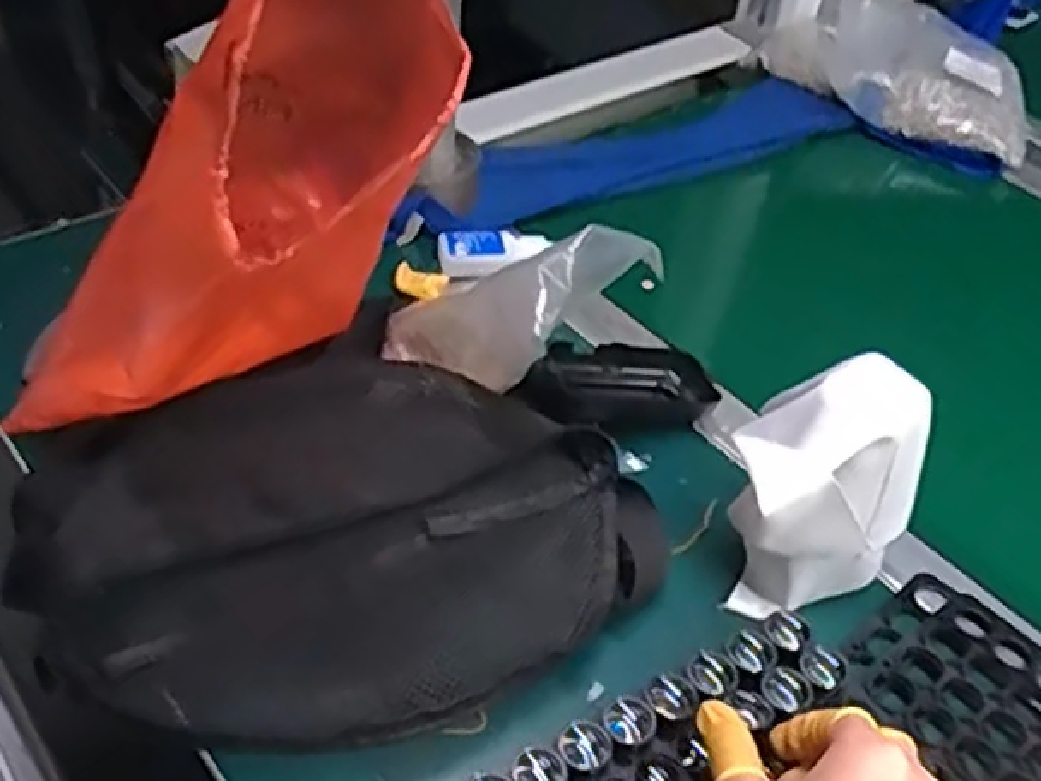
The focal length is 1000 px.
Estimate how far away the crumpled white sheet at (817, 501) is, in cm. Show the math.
Edge pixels: (829, 367), (829, 599)
Actual size ~ 11.7 cm
Size in pixels = 599 - 367 = 232 px
Depth = focal length * actual size / size in pixels = 1000 * 11.7 / 232 = 50.4 cm
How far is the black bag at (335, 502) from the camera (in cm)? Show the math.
Edge pixels: (45, 670), (616, 447)
Actual size ~ 32.6 cm
Size in pixels = sqrt((616 - 45)**2 + (670 - 447)**2) = 613 px
Depth = focal length * actual size / size in pixels = 1000 * 32.6 / 613 = 53.2 cm
